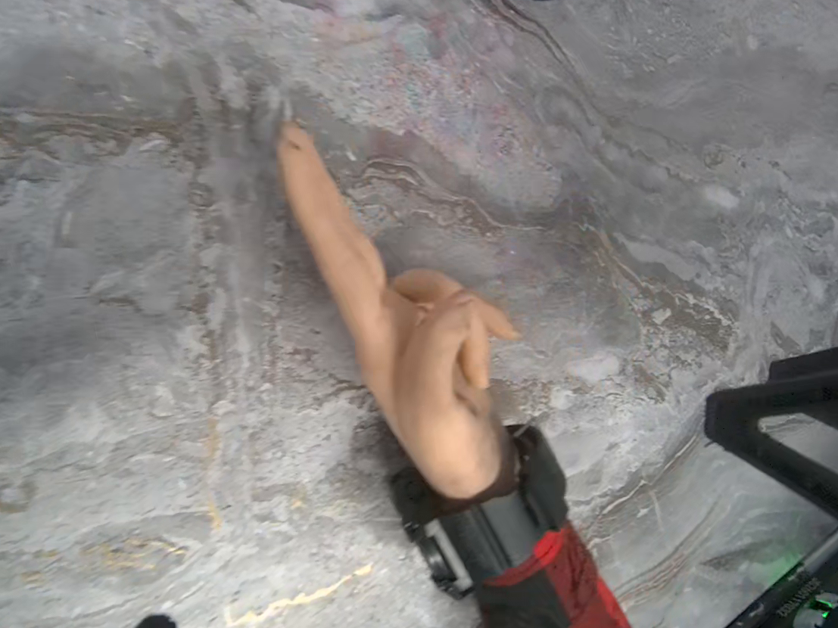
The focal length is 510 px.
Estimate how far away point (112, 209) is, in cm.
21.0
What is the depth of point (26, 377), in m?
0.198
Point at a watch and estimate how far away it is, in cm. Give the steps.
Pixel: (475, 541)
Edge pixels: (414, 543), (558, 465)
Size in pixels = sqrt((558 - 414)^2 + (543 - 465)^2) = 164 px
Physical size: about 7.2 cm
Distance from the camera = focal length * physical size / size in pixels = 510 * 7.2 / 164 = 22.4 cm
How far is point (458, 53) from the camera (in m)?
0.269
